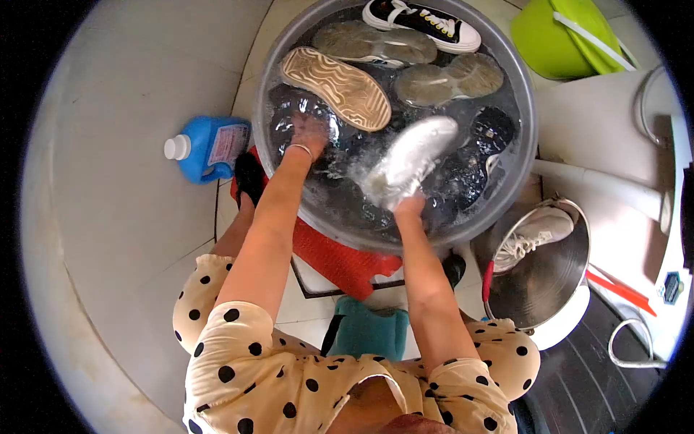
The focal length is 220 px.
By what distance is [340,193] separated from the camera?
0.516 m

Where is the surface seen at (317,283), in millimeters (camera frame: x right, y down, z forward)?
(-158, 234, 775)

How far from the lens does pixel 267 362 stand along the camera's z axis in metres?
0.187

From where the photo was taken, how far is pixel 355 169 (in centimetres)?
46.7

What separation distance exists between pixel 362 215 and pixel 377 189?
0.074 meters

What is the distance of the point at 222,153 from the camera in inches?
19.77

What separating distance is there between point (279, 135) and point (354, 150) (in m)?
0.182

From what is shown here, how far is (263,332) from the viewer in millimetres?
215

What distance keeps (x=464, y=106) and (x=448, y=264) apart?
0.473m

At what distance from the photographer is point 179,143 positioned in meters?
0.347

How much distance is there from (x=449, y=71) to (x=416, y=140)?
0.194 metres

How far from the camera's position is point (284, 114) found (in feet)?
1.515

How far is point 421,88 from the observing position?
0.407 meters

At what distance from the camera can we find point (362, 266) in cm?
70.3

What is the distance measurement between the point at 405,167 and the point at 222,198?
0.650 metres

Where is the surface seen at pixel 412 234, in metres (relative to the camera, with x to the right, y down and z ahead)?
(0.104, 0.032, 0.436)

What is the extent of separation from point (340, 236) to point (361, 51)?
0.433 m

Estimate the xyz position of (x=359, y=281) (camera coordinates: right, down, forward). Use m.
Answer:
(-0.006, 0.209, 0.723)
